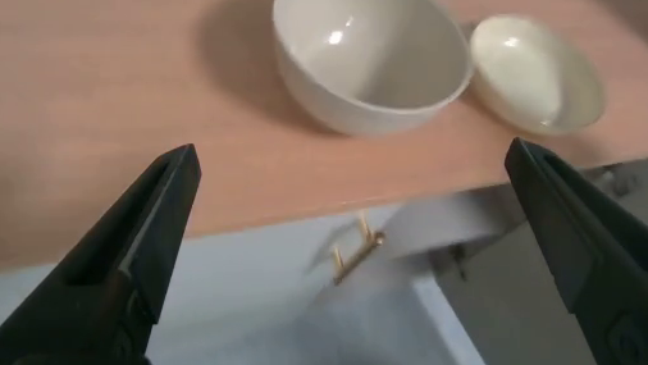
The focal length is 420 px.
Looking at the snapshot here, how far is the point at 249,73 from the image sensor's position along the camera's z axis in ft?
1.034

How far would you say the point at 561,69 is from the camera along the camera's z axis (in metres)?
0.408

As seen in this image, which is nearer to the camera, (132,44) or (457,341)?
(132,44)

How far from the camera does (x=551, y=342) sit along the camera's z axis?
783 millimetres

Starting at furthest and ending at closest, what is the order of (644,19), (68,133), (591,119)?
(644,19) > (591,119) > (68,133)

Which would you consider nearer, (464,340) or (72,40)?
(72,40)

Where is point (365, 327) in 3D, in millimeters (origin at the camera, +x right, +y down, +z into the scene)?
(103, 358, 1038)

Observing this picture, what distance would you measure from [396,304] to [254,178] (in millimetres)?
909

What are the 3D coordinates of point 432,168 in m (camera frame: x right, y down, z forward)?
(0.082, -0.011, 0.318)

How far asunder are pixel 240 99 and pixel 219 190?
0.076 m

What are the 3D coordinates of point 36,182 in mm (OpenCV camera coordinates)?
(-166, 0, 238)

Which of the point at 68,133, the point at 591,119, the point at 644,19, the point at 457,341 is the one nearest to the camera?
the point at 68,133

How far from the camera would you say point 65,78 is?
0.271 meters

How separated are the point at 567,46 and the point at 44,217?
0.470 meters

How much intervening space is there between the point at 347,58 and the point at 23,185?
0.769 ft

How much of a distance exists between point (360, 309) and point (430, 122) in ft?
2.646

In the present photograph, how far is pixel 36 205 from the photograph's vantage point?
232 mm

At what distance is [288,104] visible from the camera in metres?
0.311

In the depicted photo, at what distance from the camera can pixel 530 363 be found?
0.841 metres

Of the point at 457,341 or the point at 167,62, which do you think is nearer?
the point at 167,62

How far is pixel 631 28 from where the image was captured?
49.2 cm

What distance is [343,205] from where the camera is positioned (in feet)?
0.939

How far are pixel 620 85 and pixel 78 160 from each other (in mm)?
502
